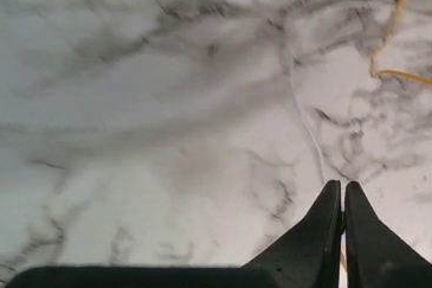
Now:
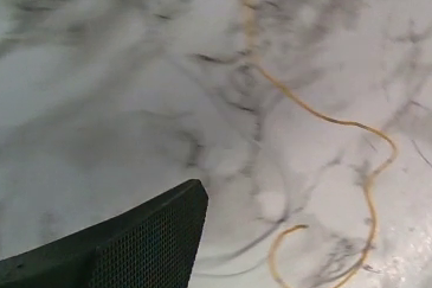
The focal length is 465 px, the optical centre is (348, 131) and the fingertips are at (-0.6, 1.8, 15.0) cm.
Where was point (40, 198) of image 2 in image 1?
[121, 210]
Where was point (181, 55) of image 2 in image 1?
[302, 105]
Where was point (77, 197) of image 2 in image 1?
[158, 219]
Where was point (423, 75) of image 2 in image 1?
out of view
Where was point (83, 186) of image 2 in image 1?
[167, 210]
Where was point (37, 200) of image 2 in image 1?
[116, 211]
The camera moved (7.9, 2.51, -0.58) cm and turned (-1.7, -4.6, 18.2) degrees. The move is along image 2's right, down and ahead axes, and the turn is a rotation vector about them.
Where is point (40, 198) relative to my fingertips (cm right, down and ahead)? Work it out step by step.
In image 1: (121, 210)
Lens distortion: small
With the camera's turn undone = (121, 210) rotated by (1.7, 4.6, -18.2) degrees = (198, 252)
Disparity in x = 198 - 40 = 158 px
Pixels from centre = 198 - 348 = -150 px
Depth = (focal length · move right - pixels from centre · move ahead) / disparity = (465 · 7.9 - (-150) · (-0.58)) / 158 = (3673.5 - 87) / 158 = 3586.5 / 158 = 22.7 cm
Right of the camera ≈ -15.2 cm
Down from the camera ≈ 3.3 cm
Offset = (right, down, depth) - fingertips = (-15.2, 3.3, 22.7) - (-0.6, 1.8, 15.0) = (-14.6, 1.5, 7.7) cm
Between the fingers? no
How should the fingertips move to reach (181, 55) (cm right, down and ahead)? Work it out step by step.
In image 1: (302, 105)
Lens distortion: small
With the camera's turn undone = (302, 105) rotated by (1.7, 4.6, -18.2) degrees = (331, 101)
Disparity in x = 331 - 181 = 150 px
Pixels from centre = 331 - 348 = -17 px
Depth = (focal length · move right - pixels from centre · move ahead) / disparity = (465 · 7.9 - (-17) · (-0.58)) / 150 = (3673.5 - 9.86) / 150 = 3663.64 / 150 = 24.4 cm
Right of the camera = (x - centre x) · depth / focal length = (181 - 348) · 24.4 / 465 = -8.8 cm
Down from the camera = (y - centre y) · depth / focal length = (55 - 131) · 24.4 / 465 = -4.0 cm
Offset = (right, down, depth) - fingertips = (-8.8, -4.0, 24.4) - (-0.6, 1.8, 15.0) = (-8.2, -5.8, 9.4) cm
Between the fingers? no
